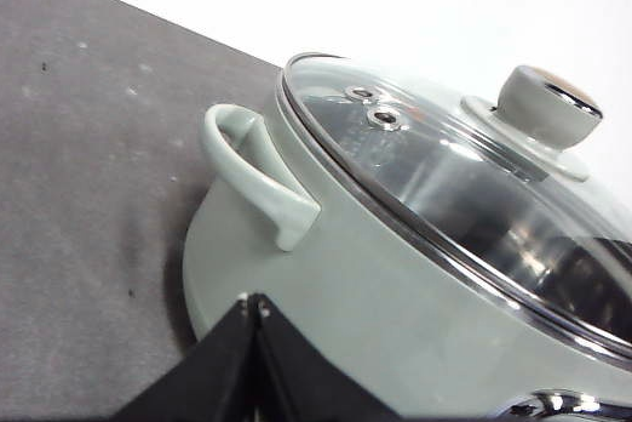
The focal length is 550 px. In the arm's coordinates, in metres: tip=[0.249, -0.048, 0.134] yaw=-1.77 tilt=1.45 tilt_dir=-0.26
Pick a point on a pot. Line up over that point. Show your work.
Pot: pixel (420, 222)
Going straight down, the gripper lands: below the image
Offset right in the image ≈ 0.056 m
Offset up in the image ≈ 0.061 m
Image right, in the arm's axes = (cos(yaw), sin(yaw)) = (cos(-1.77), sin(-1.77)) = (-0.198, -0.980)
Image up, in the arm's axes = (-sin(yaw), cos(yaw)) = (0.980, -0.198)
Move = offset right × image right + offset up × image up = 0.056 × (-0.198, -0.980) + 0.061 × (0.980, -0.198) = (0.049, -0.067) m
Target = tip + move = (0.249, -0.048) + (0.049, -0.067) = (0.298, -0.115) m
Length of the move = √(0.049² + (-0.067)²) = 0.083 m
Lined up before the move (within 0.02 m)? 0.083 ≥ 0.02, so no
